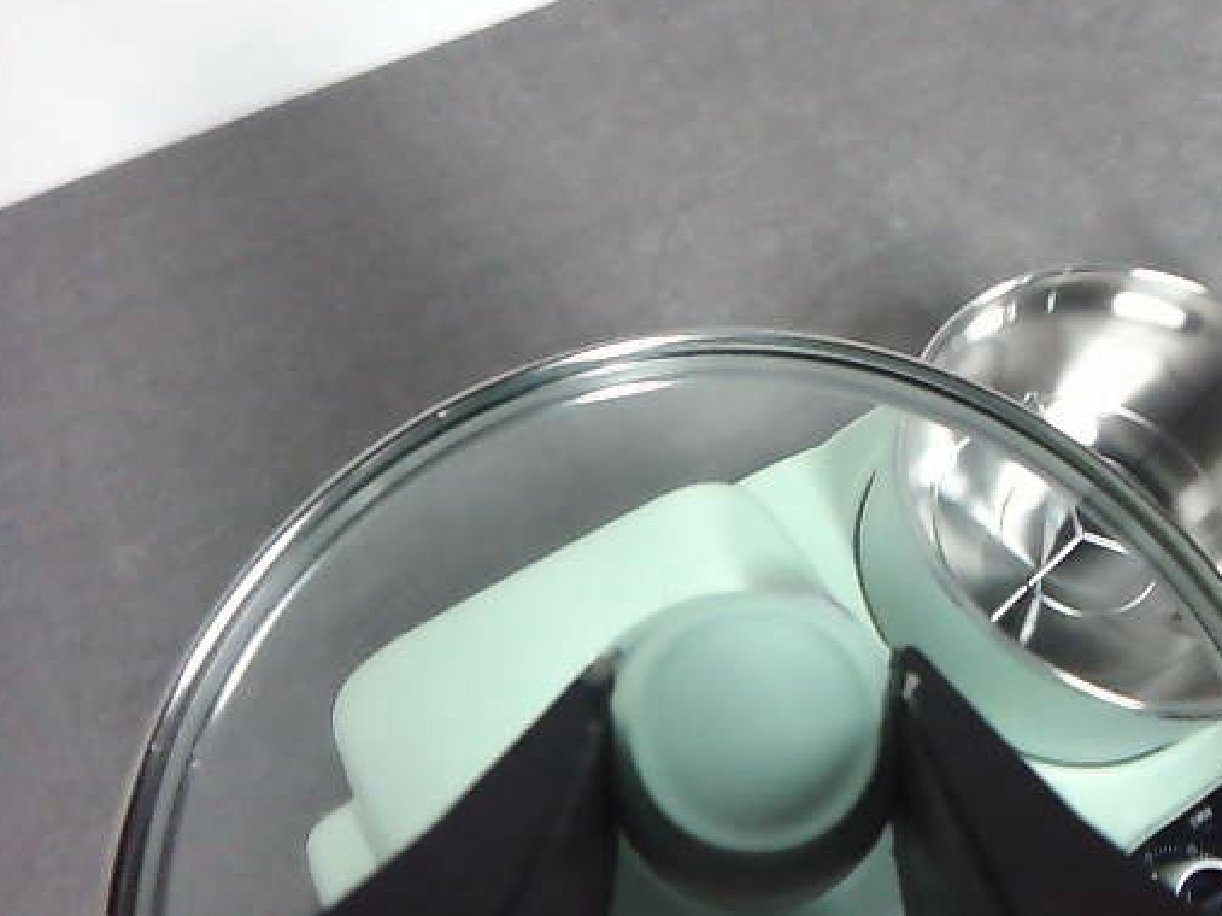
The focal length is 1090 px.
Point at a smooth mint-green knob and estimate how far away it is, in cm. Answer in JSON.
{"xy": [748, 700], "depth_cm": 11.1}
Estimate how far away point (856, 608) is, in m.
0.405
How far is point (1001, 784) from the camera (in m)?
0.090
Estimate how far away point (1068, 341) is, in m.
0.393
